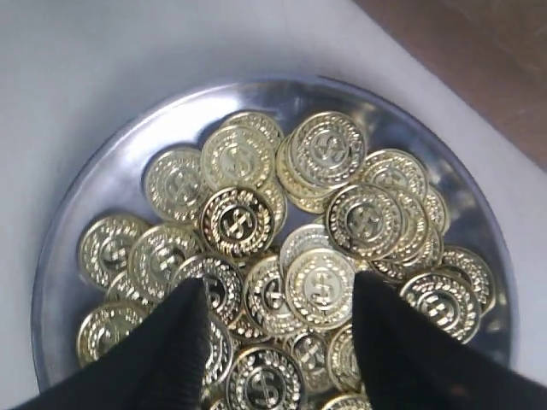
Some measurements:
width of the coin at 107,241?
About 0.9 inches.
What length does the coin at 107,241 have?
It comes to about 1.3 inches.
